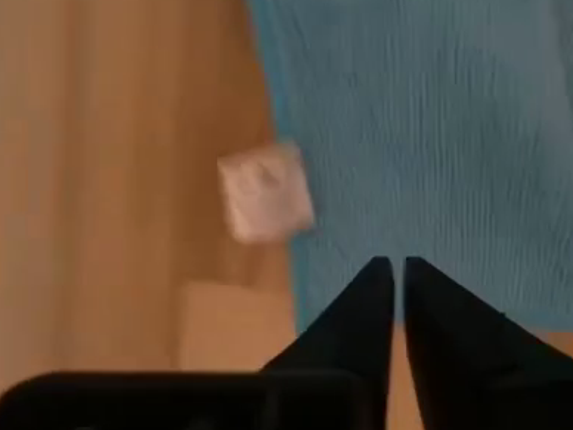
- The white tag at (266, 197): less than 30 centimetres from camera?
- Yes.
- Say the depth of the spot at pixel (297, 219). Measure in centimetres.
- I'd say 13.1 centimetres.
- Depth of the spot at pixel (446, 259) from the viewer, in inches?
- Roughly 5.2 inches.
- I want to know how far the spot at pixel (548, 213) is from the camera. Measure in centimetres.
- Its depth is about 12.6 centimetres.
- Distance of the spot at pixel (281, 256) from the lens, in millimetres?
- 136 millimetres from the camera.
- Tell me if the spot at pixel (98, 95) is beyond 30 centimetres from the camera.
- No.
